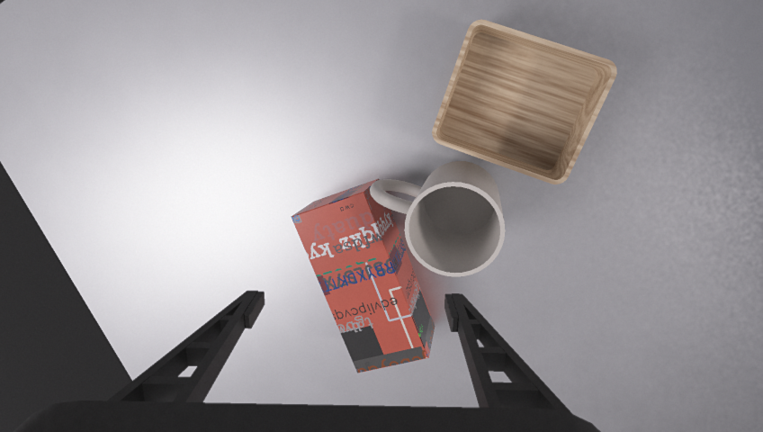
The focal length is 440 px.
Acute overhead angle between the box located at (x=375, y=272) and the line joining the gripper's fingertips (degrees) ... 68
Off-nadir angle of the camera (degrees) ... 20
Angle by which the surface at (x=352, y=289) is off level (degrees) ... 0
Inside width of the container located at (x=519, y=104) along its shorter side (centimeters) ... 8
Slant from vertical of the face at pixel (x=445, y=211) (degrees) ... 90
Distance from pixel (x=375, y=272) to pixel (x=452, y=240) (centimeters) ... 7
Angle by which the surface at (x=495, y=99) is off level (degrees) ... 0
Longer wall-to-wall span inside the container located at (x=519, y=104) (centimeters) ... 10
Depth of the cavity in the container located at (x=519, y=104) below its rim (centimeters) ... 4
